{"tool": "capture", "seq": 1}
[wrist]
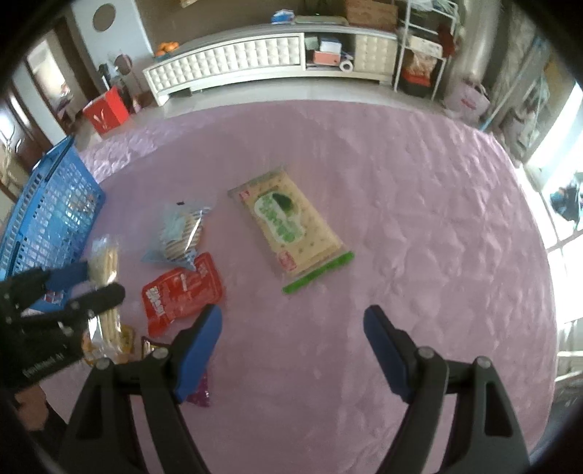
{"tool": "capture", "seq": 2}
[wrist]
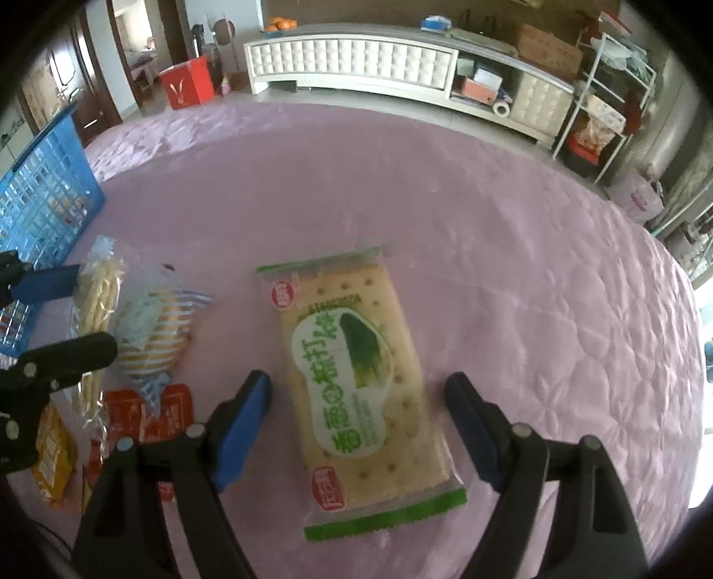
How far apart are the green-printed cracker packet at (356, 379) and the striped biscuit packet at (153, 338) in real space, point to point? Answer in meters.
Looks like 0.098 m.
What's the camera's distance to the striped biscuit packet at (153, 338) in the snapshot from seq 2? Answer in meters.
It's roughly 0.103 m from the lens.
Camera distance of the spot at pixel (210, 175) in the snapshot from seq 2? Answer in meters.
The camera is 0.182 m from the spot at pixel (210, 175) in the snapshot from seq 2.
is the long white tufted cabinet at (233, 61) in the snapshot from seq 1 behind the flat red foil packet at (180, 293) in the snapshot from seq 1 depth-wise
Yes
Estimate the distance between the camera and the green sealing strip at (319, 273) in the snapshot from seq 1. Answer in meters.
About 0.188 m.
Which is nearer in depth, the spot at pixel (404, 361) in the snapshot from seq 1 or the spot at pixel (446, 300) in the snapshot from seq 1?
The nearer one is the spot at pixel (404, 361) in the snapshot from seq 1.
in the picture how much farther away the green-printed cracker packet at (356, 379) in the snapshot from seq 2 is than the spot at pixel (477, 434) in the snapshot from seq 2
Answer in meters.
The green-printed cracker packet at (356, 379) in the snapshot from seq 2 sits 0.027 m further back.
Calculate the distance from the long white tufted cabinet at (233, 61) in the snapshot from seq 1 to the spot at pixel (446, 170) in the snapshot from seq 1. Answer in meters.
I get 1.451 m.
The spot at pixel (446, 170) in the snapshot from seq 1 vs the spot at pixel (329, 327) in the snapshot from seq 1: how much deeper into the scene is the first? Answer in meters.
Around 0.059 m, I think.
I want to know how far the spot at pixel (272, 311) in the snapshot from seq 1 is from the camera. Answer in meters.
About 0.182 m.
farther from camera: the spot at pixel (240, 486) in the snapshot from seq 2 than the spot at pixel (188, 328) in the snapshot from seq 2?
No
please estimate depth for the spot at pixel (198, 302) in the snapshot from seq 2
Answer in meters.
Approximately 0.127 m.
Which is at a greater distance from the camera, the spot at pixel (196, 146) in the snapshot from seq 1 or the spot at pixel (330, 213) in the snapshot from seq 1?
The spot at pixel (196, 146) in the snapshot from seq 1, by depth.
